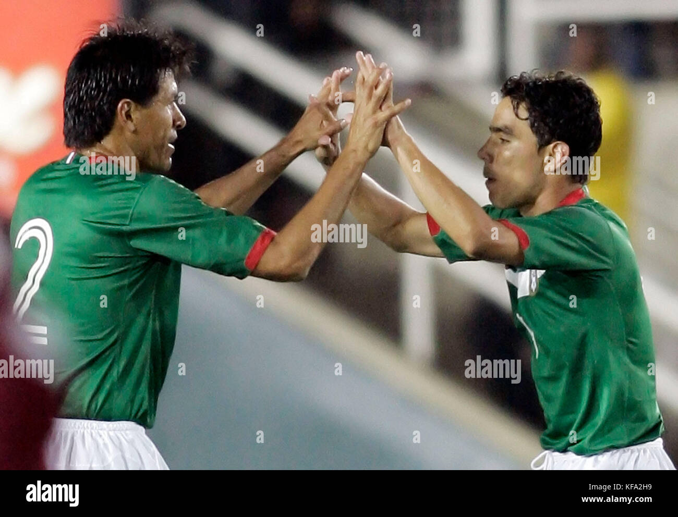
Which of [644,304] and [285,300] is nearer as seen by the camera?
[644,304]

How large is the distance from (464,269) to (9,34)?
1956 millimetres

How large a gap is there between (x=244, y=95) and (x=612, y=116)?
4.75ft

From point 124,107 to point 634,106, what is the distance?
343cm

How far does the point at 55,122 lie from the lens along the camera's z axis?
734cm

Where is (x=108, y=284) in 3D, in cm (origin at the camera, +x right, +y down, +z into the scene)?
(-51, 6, 428)

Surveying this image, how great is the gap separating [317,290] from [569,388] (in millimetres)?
3226

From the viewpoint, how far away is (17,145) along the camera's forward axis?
7.31 m

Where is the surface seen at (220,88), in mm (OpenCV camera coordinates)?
(-466, -669, 7664)

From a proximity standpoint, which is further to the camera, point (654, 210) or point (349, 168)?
point (654, 210)

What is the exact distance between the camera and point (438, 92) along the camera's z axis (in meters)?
7.69

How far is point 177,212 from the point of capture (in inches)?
164

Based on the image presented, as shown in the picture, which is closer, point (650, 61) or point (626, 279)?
point (626, 279)

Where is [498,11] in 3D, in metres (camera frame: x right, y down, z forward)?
(0.62, -0.96, 7.57)

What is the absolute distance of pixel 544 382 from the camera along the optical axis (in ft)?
15.1

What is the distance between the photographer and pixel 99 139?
450cm

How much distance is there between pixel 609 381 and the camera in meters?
4.51

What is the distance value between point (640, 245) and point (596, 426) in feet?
10.0

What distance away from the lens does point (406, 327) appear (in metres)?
7.60

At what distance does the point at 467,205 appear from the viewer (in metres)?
4.25

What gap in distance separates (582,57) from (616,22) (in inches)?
7.8
